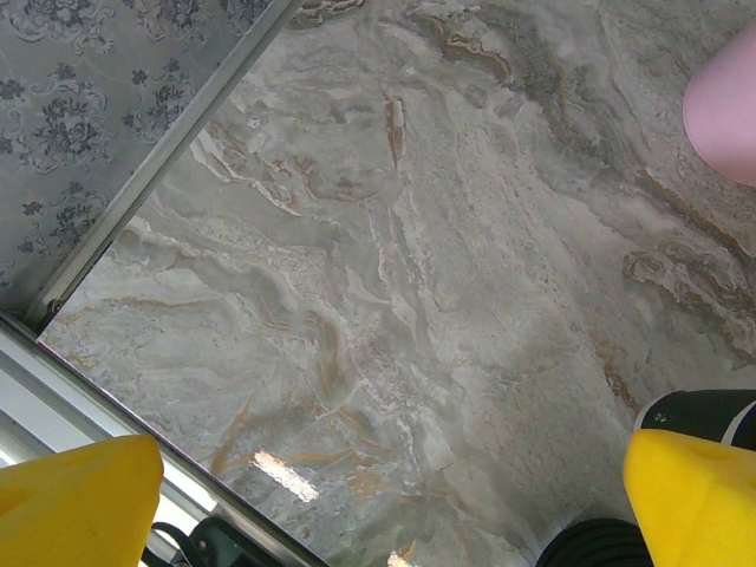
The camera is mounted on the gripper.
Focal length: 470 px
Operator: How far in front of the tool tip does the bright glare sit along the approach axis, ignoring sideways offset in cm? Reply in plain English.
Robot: The axial distance from the jaws to the bright glare is 14.9 cm.
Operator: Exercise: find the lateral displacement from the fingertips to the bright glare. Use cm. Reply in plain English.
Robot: The lateral offset of the bright glare from the gripper fingertips is 7.1 cm left.
